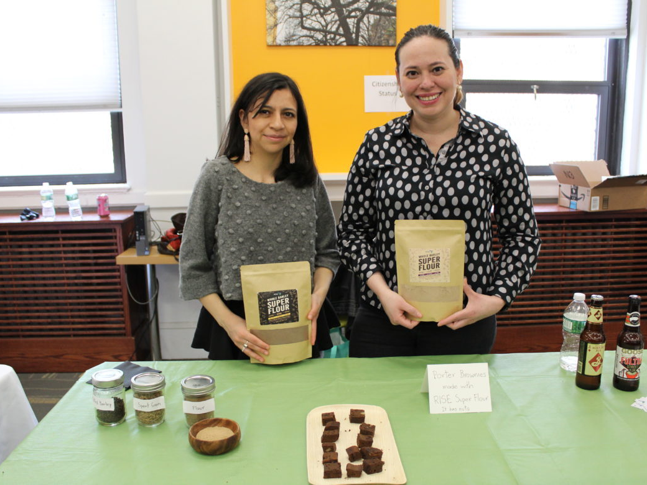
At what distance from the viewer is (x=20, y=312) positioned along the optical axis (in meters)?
2.93

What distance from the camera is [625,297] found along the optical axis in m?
3.04

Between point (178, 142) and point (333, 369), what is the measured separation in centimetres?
198

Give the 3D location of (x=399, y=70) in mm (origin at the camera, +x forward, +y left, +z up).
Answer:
(1392, -201, 458)

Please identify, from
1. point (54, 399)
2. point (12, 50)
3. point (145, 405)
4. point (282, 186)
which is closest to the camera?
point (145, 405)

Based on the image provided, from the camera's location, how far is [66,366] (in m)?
2.96

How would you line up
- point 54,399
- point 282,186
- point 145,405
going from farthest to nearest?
point 54,399, point 282,186, point 145,405

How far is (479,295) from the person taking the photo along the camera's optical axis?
135 cm

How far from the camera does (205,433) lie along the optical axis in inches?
41.7

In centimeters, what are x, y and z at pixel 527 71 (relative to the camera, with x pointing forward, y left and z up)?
(330, -129, 108)

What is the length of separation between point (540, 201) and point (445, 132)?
2100 millimetres

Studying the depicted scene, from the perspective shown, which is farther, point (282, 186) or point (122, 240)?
point (122, 240)

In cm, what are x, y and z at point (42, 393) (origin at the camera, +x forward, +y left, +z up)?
(271, 143, -77)

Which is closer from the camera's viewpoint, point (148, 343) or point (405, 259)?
point (405, 259)

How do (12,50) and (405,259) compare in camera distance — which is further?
(12,50)

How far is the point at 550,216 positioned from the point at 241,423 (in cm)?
233

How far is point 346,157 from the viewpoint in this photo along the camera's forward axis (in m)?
3.11

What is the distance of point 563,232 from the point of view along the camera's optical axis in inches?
115

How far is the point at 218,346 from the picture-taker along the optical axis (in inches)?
60.3

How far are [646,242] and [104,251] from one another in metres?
3.04

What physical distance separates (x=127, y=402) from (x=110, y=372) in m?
0.12

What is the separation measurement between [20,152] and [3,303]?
1.01 metres

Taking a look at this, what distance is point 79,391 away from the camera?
4.29 feet
